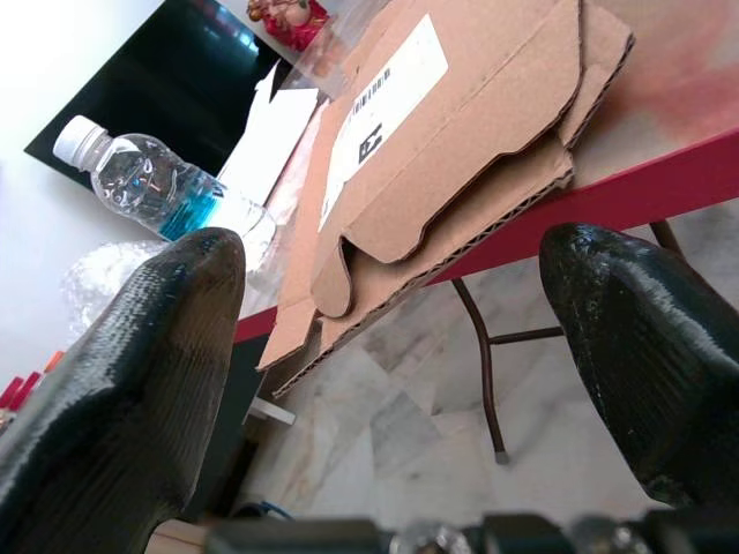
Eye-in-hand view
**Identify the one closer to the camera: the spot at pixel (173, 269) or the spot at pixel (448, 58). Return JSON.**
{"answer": "spot at pixel (173, 269)"}

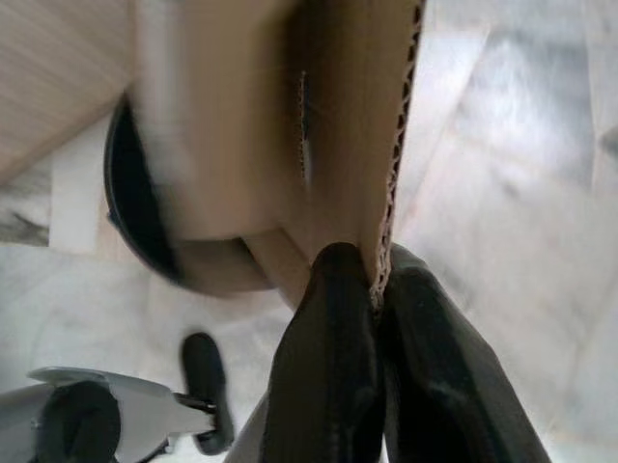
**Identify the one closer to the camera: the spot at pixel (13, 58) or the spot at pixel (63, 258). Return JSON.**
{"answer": "spot at pixel (13, 58)"}

